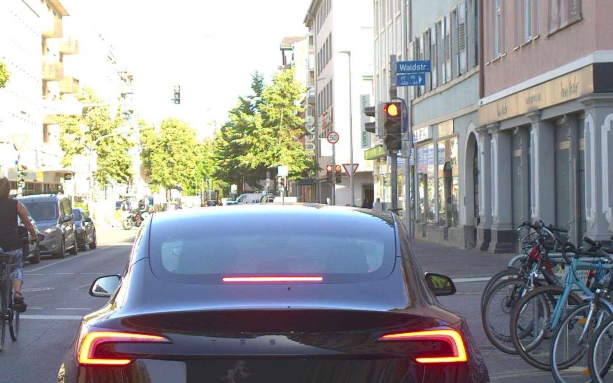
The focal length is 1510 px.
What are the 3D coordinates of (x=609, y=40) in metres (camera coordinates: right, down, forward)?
(5.48, -2.72, 27.53)

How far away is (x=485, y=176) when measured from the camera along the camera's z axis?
43.1 m

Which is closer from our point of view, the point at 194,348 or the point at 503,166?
the point at 194,348

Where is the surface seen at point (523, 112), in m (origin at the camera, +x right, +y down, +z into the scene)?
(5.08, -1.84, 35.48)

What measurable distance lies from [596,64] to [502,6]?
445 inches

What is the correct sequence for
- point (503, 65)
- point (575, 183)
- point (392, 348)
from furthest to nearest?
point (503, 65) > point (575, 183) > point (392, 348)

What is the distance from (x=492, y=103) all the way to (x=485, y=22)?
344 centimetres

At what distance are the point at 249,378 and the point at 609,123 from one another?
2250cm

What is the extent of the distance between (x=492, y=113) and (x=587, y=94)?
463 inches

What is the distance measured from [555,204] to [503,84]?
701 centimetres

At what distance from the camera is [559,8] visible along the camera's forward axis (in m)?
31.8

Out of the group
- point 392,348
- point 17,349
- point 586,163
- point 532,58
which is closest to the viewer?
point 392,348

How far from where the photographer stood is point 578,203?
32.5 m

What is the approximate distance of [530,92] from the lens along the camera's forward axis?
34.7 metres

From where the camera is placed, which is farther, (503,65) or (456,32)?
(456,32)

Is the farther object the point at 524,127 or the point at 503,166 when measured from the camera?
the point at 503,166

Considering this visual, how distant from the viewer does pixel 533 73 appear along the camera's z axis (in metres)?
34.7

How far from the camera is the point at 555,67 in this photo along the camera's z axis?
3230 cm

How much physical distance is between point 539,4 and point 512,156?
4515 mm

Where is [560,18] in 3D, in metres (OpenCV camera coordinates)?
(5.30, -3.59, 31.72)

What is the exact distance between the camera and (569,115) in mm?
31028

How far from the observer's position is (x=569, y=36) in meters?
30.8

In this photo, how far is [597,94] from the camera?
28.0 m
